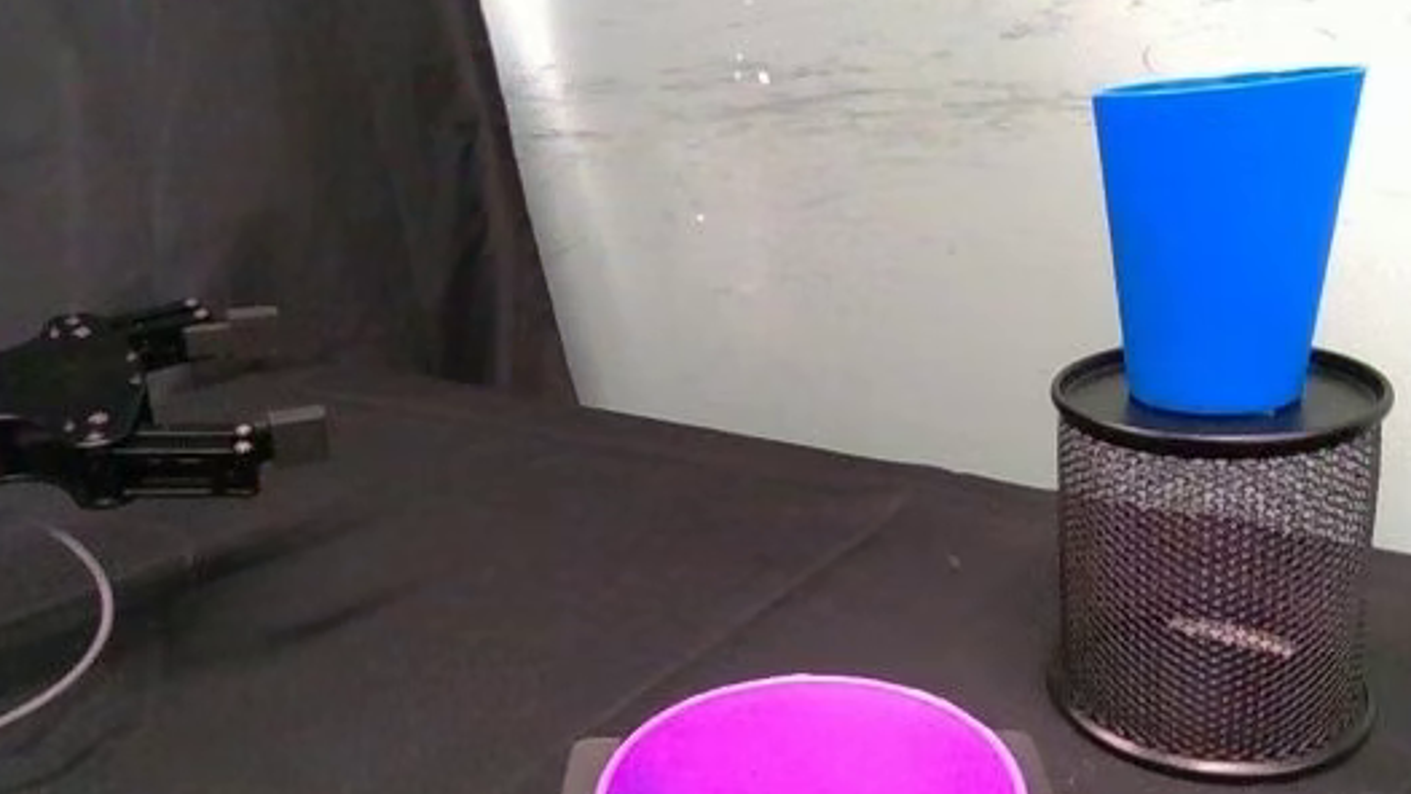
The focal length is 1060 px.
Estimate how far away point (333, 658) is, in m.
0.395
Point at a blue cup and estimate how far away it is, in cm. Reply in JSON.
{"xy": [1224, 170], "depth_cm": 24.5}
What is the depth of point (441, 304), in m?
0.945
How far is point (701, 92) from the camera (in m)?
0.902
